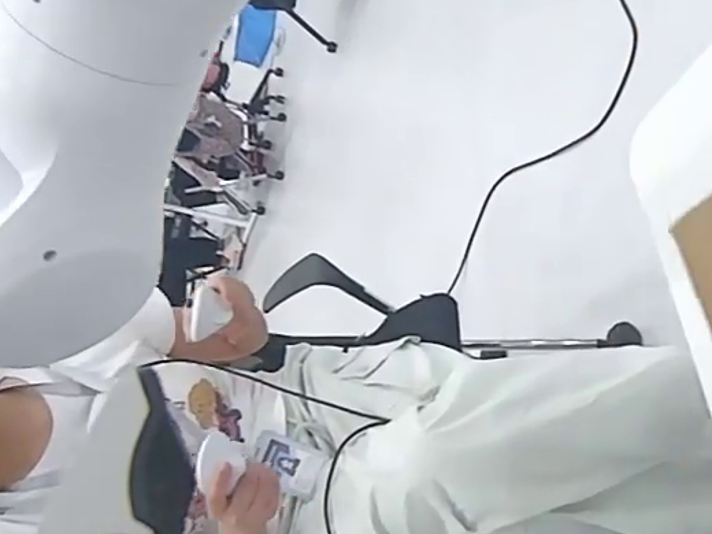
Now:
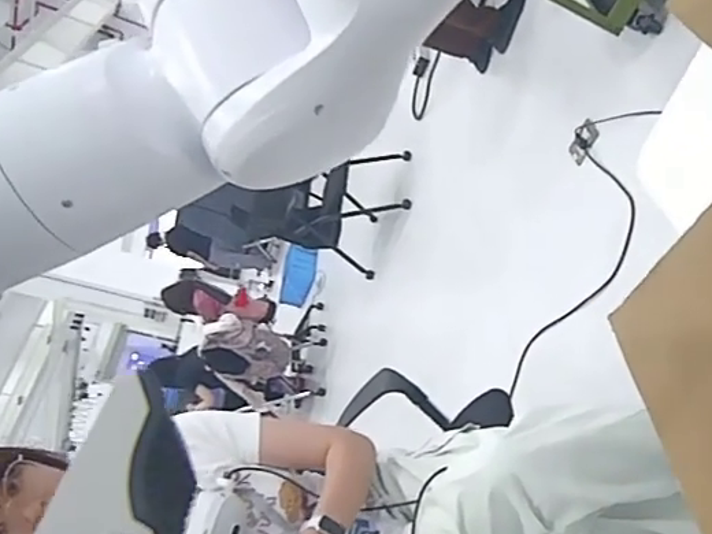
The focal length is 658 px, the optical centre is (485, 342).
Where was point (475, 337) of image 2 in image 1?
[441, 157]
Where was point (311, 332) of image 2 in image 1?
[269, 103]
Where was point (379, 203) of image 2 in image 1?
out of view
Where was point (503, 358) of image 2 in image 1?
[468, 192]
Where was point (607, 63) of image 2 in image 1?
out of view
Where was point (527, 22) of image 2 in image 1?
out of view
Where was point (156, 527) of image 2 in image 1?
on the gripper
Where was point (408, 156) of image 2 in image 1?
out of view
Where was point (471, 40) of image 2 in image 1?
out of view
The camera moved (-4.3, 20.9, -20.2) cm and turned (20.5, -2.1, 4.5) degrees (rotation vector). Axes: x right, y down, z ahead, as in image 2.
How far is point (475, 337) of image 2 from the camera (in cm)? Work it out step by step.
In image 1: (441, 157)
Lens distortion: small
Corrected for the turn = (441, 157) rotated by (-20.5, 2.1, -4.5) degrees = (462, 400)
Disparity in y = 400 − 337 = 63 px
Pixels from centre = 400 − 342 = 58 px
Depth = (focal length × move down − pixels from centre × move ahead) ÷ disparity = (658 × 20.9 − 58 × (-20.2)) ÷ 63 = (13752.2 − (-1171.6)) ÷ 63 = 14923.8 ÷ 63 = 236.9 cm
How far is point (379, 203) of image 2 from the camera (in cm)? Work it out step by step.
In image 1: out of view, so can't triangulate
Depth by eye ≈ 395.3 cm
